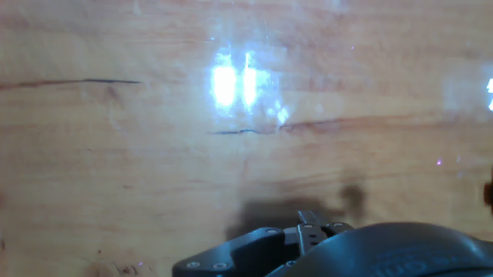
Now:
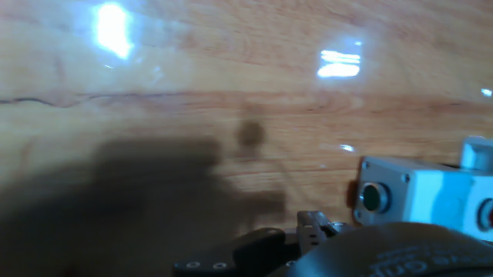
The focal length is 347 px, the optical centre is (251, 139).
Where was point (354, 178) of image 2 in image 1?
[489, 180]
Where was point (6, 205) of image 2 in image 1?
[236, 195]
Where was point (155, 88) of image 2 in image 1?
[319, 119]
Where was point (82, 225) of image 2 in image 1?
[277, 210]
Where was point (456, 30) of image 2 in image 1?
out of view
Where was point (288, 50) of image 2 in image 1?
[415, 82]
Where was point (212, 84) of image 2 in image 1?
[358, 112]
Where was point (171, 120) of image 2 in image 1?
[330, 139]
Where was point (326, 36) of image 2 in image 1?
[446, 67]
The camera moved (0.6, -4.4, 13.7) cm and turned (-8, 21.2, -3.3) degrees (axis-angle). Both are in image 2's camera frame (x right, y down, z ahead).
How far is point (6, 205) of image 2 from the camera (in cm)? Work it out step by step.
In image 1: (236, 195)
Lens distortion: small
With the camera's turn undone = (236, 195) rotated by (8, -21.2, 3.3) degrees = (98, 143)
Parallax in x = 98 - 6 = 92 px
Pixels from centre = 98 - 251 = -153 px
Depth = (focal length × move right - pixels from centre × move ahead) / parallax = (347 × 0.6 - (-153) × 13.7) / 92 = (208.2 - (-2096.1)) / 92 = 2304.3 / 92 = 25.0 cm
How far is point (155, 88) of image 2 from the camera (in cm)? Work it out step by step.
In image 1: (319, 119)
Lens distortion: small
With the camera's turn undone = (319, 119) rotated by (8, -21.2, 3.3) degrees = (192, 70)
Parallax in x = 192 - 155 = 37 px
Pixels from centre = 192 - 251 = -59 px
Depth = (focal length × move right - pixels from centre × move ahead) / parallax = (347 × 0.6 - (-59) × 13.7) / 37 = (208.2 - (-808.3)) / 37 = 1016.5 / 37 = 27.5 cm
